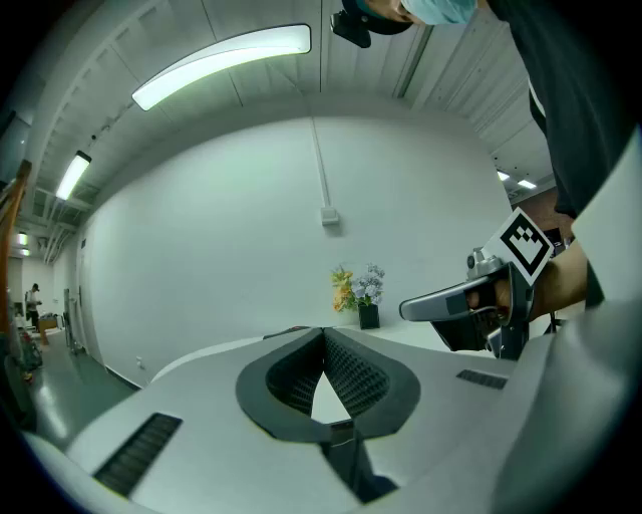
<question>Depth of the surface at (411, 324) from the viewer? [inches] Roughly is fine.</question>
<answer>Roughly 26 in.</answer>
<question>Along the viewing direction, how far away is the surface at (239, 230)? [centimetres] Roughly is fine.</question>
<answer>The depth is 85 cm.</answer>
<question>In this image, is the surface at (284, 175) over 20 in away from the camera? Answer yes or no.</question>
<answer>Yes.</answer>
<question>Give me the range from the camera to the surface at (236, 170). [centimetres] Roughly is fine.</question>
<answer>92 cm.</answer>
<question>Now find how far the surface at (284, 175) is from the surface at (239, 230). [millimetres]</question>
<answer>I get 457 mm.</answer>
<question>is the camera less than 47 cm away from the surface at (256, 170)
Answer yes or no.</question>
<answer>No.</answer>
